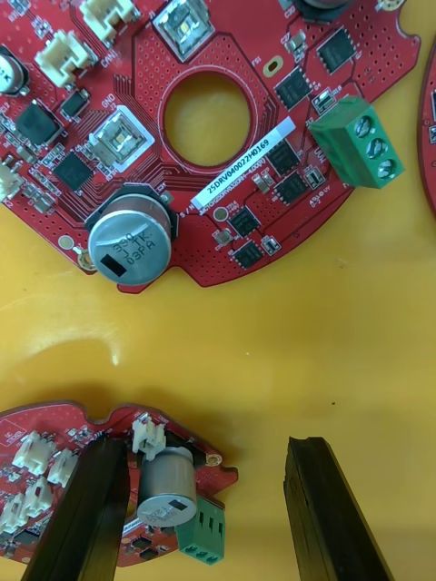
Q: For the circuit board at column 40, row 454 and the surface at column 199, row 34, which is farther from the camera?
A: The circuit board at column 40, row 454 lies farther out.
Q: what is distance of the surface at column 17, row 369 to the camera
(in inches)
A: Its depth is about 4.2 in.
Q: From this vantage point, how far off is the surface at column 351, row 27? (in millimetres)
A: Depth: 70 mm.
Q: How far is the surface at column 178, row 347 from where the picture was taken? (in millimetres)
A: Around 105 mm.
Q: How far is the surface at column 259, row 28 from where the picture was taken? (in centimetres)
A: The depth is 6.8 cm.
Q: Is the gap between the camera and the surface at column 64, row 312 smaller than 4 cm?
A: No.
